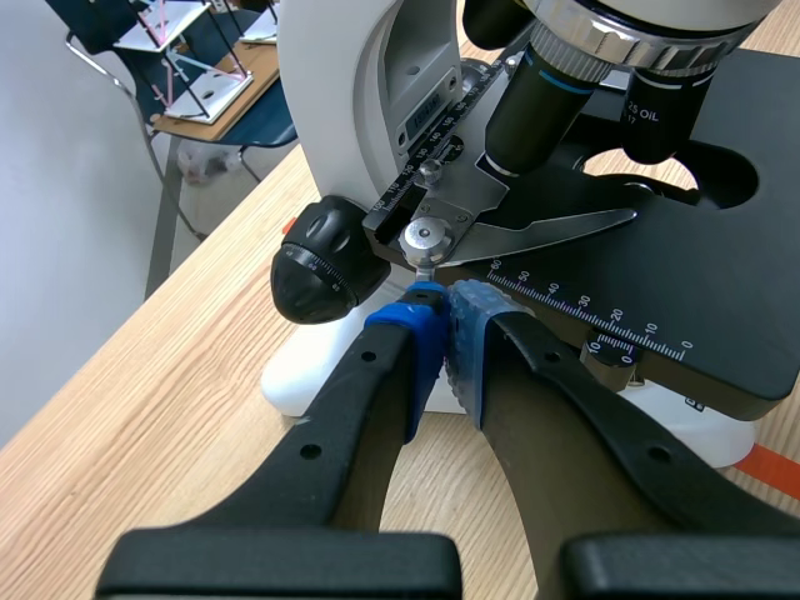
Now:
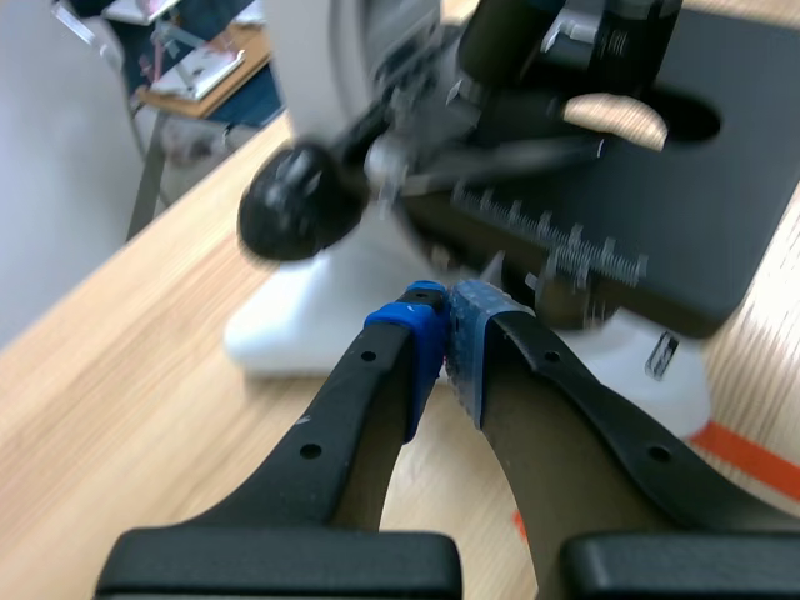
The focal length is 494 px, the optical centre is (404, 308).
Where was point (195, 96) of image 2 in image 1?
[208, 119]
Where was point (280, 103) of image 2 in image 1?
[292, 119]
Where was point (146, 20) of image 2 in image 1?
[158, 47]
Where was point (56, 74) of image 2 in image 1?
[74, 107]
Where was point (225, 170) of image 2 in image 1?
[249, 203]
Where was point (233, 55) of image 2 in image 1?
[242, 76]
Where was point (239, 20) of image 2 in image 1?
[245, 39]
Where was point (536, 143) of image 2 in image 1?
[571, 212]
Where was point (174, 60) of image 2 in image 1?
[186, 84]
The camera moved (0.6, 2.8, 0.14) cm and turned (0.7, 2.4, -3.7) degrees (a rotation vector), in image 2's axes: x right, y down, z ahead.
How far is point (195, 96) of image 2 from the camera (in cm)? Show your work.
Match in image 1: (208, 119)
Lens distortion: small
Without the rotation = (208, 119) rotated by (-0.7, -2.4, 3.7) degrees = (197, 110)
Parallax in y = 110 - 96 = 14 px
Pixels from centre = 110 - 308 = -198 px
Depth = (focal length * move down - pixels from centre * move ahead) / parallax = (494 * 2.8 - (-198) * 0.14) / 14 = (1383.2 - (-27.72)) / 14 = 1410.92 / 14 = 100.8 cm
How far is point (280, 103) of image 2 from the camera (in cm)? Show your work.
Match in image 1: (292, 119)
Lens distortion: small
Without the rotation = (292, 119) rotated by (-0.7, -2.4, 3.7) degrees = (283, 117)
Parallax in y = 117 - 103 = 14 px
Pixels from centre = 117 - 308 = -191 px
Depth = (focal length * move down - pixels from centre * move ahead) / parallax = (494 * 2.8 - (-191) * 0.14) / 14 = (1383.2 - (-26.74)) / 14 = 1409.94 / 14 = 100.7 cm
